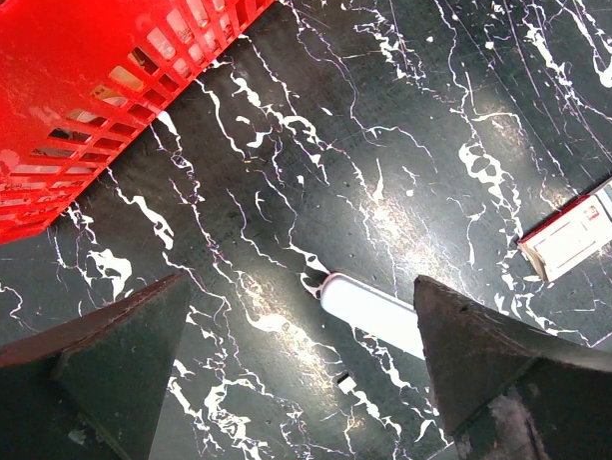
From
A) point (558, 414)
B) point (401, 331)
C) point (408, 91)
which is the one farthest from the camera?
point (408, 91)

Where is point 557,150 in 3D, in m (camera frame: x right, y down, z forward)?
(0.208, -0.066, 0.320)

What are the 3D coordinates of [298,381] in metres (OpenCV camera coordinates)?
(-0.007, 0.128, 0.328)

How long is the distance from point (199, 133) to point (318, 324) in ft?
0.614

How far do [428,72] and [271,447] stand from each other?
1.119 ft

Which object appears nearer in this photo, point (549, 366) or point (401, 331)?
point (549, 366)

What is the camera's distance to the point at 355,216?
32.3cm

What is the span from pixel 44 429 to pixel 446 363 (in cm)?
9.9

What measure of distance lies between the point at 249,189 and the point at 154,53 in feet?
0.410

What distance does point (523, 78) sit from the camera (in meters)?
0.317

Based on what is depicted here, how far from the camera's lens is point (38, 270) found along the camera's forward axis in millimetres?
325

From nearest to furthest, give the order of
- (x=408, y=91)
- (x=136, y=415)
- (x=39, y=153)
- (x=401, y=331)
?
(x=136, y=415), (x=39, y=153), (x=401, y=331), (x=408, y=91)

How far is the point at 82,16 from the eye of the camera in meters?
0.163

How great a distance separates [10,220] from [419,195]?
0.980ft

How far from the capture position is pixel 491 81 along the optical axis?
1.042ft

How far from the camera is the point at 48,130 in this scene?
8.18 inches

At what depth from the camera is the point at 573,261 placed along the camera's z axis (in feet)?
1.024

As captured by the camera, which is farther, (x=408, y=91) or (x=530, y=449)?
(x=408, y=91)

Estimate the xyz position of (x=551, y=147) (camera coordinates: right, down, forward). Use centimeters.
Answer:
(20.3, -6.8, 32.0)

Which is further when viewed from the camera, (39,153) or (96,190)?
(96,190)

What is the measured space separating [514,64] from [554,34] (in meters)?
0.040

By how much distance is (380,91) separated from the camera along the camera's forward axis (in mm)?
318

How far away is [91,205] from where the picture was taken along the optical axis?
0.323 m
